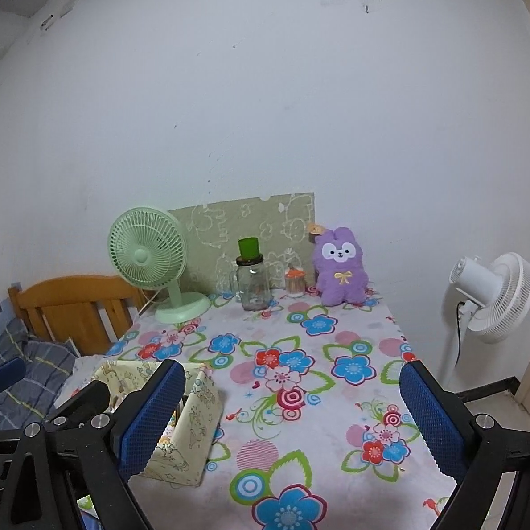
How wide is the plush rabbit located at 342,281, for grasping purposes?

12cm

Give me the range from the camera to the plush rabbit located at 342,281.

69cm

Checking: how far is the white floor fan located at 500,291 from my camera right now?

62cm

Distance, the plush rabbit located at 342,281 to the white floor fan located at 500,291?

48cm

